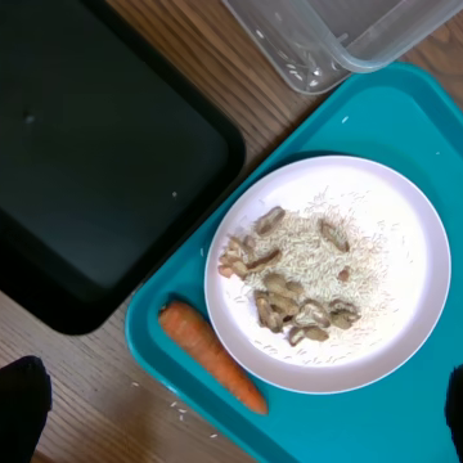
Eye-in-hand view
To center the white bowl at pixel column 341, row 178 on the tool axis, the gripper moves 68 mm right and 28 mm down.
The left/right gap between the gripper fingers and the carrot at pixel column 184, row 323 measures 46 mm left.
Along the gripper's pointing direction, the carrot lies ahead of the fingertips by 172 mm.
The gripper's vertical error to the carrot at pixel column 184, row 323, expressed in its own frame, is 120 mm down.
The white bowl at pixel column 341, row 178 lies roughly 237 mm from the fingertips.
